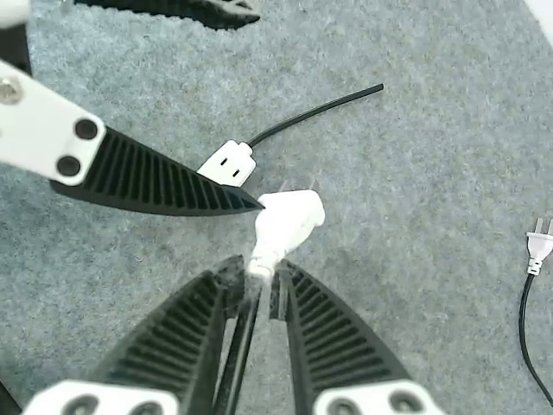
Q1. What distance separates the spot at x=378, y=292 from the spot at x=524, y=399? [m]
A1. 0.174 meters

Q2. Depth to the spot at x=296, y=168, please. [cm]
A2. 31.3 centimeters

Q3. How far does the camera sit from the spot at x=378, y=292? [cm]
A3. 32.1 centimeters

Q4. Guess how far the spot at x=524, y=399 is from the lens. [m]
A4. 0.349 meters

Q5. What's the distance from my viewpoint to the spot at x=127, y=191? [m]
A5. 0.112 meters

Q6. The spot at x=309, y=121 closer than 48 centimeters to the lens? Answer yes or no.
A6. yes

